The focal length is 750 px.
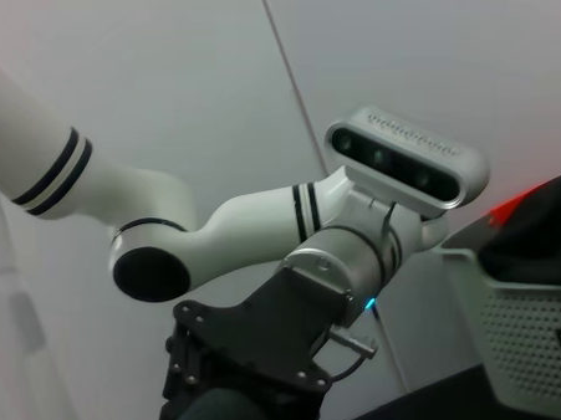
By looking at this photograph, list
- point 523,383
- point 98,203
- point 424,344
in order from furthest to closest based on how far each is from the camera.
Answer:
point 424,344 > point 523,383 > point 98,203

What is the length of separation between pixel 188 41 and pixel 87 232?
23.5cm

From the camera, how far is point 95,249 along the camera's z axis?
32.50 inches

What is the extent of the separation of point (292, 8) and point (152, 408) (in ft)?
1.56

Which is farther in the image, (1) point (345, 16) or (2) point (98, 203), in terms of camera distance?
(1) point (345, 16)

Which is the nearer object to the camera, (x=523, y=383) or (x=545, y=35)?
(x=523, y=383)

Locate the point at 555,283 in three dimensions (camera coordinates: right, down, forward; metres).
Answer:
(0.243, 0.065, 0.662)

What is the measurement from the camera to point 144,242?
56.2 centimetres

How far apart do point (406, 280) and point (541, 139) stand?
0.792 ft

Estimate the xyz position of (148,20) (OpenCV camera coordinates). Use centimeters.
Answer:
(-14.1, -20.3, 81.9)

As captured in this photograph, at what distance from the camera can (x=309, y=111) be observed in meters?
0.85

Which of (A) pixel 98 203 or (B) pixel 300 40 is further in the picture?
(B) pixel 300 40

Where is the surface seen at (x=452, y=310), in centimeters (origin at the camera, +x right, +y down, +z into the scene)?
(20.8, 12.1, 90.4)

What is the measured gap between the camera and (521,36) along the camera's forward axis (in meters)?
0.90

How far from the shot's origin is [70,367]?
0.83 m

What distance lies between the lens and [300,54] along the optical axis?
33.39 inches

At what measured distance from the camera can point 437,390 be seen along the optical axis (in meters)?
0.89

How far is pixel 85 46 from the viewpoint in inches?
31.90

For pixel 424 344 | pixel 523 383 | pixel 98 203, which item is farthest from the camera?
pixel 424 344

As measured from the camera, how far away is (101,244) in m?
0.82

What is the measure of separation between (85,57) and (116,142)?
9.3cm

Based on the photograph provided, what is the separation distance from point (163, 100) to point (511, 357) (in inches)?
17.85

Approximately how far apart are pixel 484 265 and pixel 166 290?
32.1 centimetres
